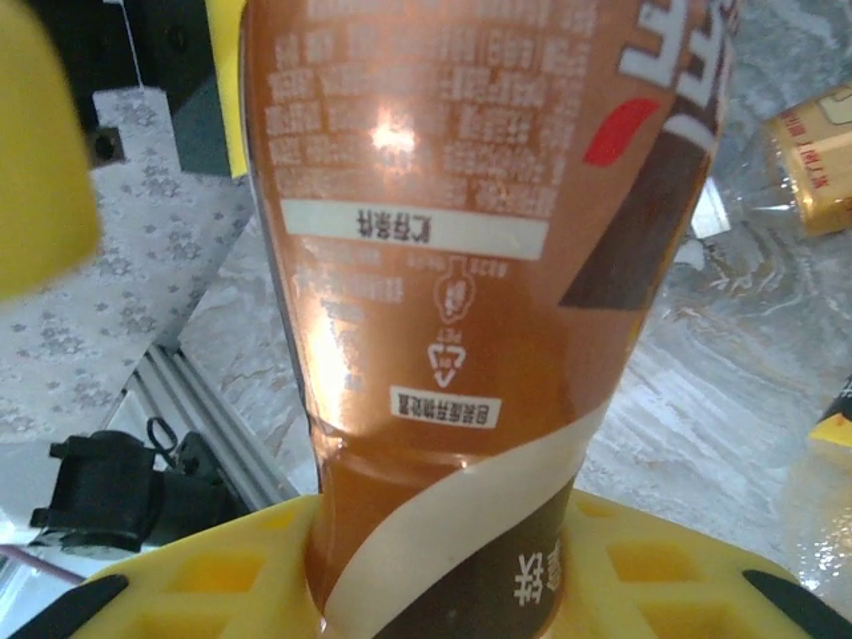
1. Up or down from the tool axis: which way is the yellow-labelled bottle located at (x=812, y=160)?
up
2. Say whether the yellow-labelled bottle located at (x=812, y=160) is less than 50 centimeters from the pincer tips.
yes
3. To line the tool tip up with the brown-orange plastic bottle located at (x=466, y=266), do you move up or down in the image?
up
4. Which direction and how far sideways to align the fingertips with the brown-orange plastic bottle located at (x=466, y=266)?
0.3 centimeters to the right
